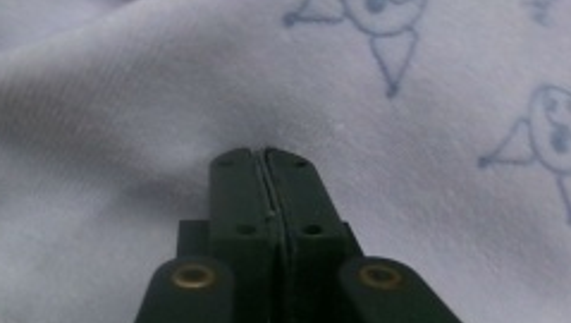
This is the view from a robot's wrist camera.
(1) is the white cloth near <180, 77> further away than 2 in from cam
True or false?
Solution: True.
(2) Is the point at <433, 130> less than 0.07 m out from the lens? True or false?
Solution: False.
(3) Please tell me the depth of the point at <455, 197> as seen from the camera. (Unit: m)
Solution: The depth is 0.126 m.
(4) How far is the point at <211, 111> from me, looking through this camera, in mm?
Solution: 105 mm from the camera.
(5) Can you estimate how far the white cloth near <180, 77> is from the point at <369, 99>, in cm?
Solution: Somewhere around 4.6 cm.
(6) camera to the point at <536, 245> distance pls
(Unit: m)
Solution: The depth is 0.131 m.
